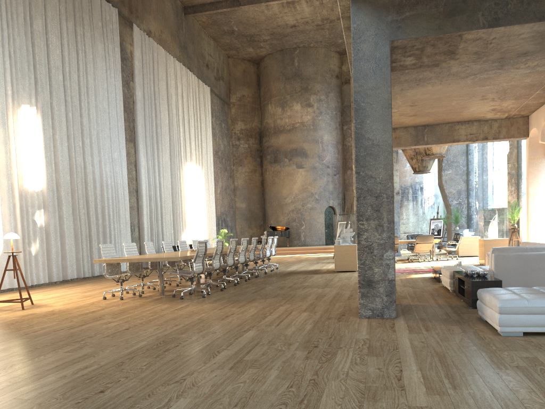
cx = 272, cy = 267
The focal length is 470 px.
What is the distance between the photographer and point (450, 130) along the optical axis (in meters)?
12.5

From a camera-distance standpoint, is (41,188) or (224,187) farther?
(224,187)

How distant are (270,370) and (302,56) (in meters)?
26.1

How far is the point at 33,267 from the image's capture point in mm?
11400

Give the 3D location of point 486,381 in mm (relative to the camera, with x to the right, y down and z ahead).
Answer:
(1478, 783, 3234)

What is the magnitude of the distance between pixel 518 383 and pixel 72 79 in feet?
44.7

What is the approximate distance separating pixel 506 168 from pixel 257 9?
2621cm

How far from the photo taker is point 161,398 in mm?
3143

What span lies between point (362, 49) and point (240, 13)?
1921 centimetres

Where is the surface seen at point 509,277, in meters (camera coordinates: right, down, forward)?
(3.80, 0.16, 7.50)

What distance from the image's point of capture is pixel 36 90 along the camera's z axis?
38.4 feet

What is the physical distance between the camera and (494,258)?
7.54 m

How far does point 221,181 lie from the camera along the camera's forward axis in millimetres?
25725

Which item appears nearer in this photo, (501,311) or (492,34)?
(501,311)

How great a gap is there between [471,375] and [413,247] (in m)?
12.6

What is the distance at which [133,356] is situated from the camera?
431cm

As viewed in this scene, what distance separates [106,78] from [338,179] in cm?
1579

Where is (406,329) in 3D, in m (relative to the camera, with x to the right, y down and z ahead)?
(1.44, 0.66, 5.02)

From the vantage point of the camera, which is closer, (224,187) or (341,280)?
(341,280)

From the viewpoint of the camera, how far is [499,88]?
952cm

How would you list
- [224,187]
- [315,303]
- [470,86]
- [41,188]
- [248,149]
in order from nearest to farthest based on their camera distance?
[315,303]
[470,86]
[41,188]
[224,187]
[248,149]

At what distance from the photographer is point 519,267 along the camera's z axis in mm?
7456

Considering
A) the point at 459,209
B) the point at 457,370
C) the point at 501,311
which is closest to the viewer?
the point at 457,370
